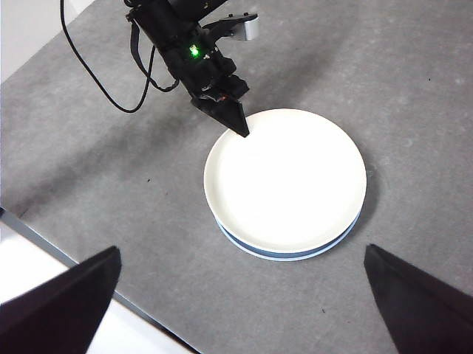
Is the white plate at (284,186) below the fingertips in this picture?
No.
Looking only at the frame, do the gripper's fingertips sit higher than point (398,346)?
Yes.
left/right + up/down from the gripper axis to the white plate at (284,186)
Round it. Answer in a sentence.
To center the white plate at (284,186) on the tool axis, the gripper moves 6 cm to the right and 10 cm down.
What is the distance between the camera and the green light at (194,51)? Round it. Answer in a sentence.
The range from the camera to the green light at (194,51) is 40 cm.
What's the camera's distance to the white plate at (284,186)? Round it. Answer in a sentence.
The white plate at (284,186) lies at roughly 44 cm from the camera.
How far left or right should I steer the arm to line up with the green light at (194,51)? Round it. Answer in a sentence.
With respect to the gripper tips, the lateral displacement of the green light at (194,51) is 6 cm to the left.
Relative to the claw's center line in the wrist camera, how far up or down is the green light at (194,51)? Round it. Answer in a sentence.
In the gripper frame, the vertical correction needed to align with the green light at (194,51) is 7 cm up.
